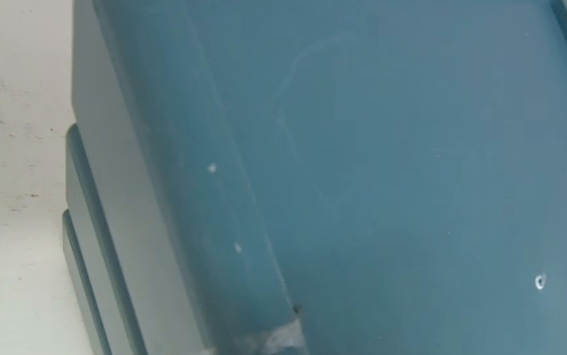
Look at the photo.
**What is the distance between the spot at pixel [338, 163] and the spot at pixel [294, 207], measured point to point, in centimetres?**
1.7 cm or so.

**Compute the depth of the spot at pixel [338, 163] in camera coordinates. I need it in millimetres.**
The depth is 103 mm.

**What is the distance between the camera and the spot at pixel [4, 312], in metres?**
Looks like 0.258 m.

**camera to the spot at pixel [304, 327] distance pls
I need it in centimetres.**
Roughly 8.4 cm from the viewpoint.

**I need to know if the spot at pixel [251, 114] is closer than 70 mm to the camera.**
No.

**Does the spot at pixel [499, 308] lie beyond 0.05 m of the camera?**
Yes.

